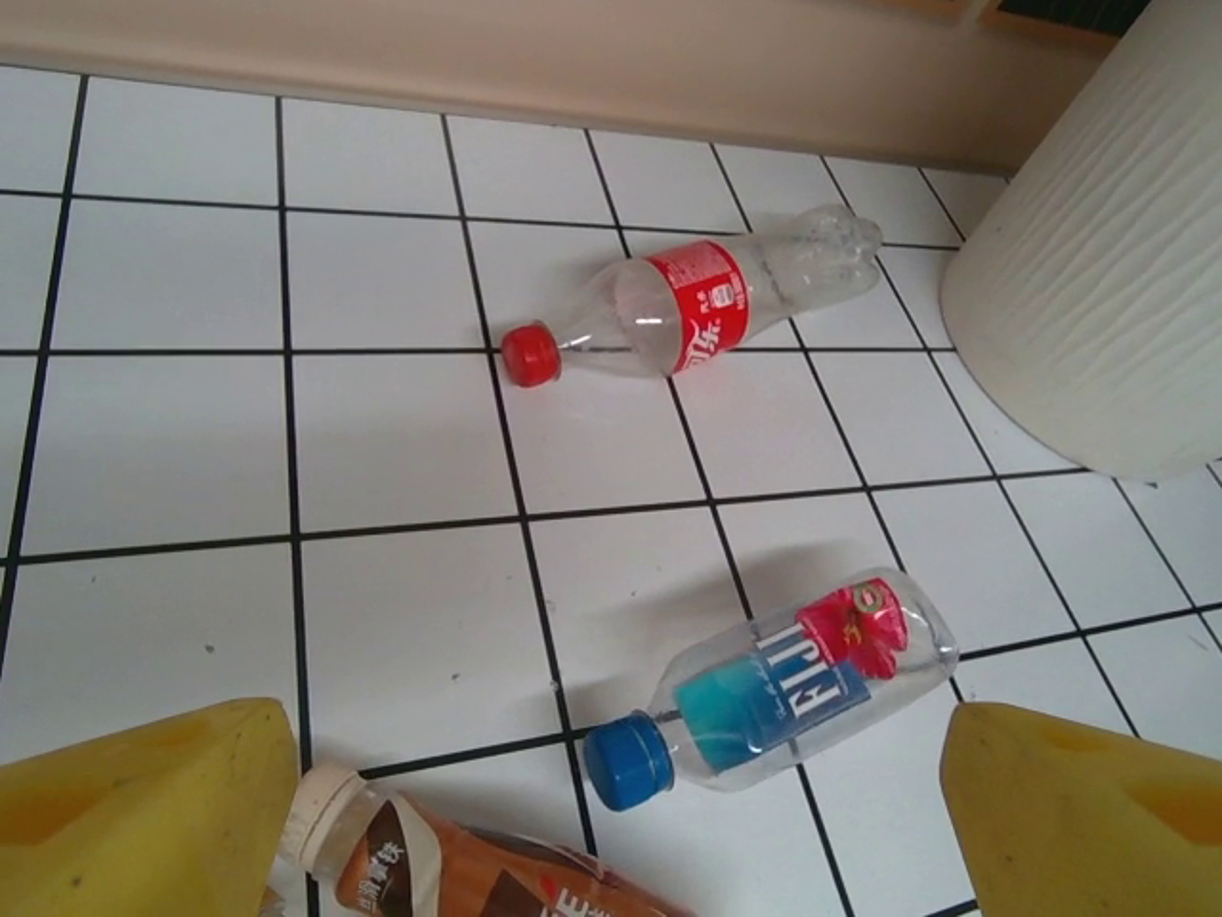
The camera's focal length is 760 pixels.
grip width for the blue-capped bottle @ (x=787, y=682) (cm)	5.5
the brown bottle @ (x=396, y=860) z distance from camera (cm)	23.5
less depth (the red label @ (x=701, y=272) vs the blue-capped bottle @ (x=787, y=682))	blue-capped bottle
Euclidean distance the blue-capped bottle @ (x=787, y=682) to the brown bottle @ (x=396, y=860) (cm)	14.9
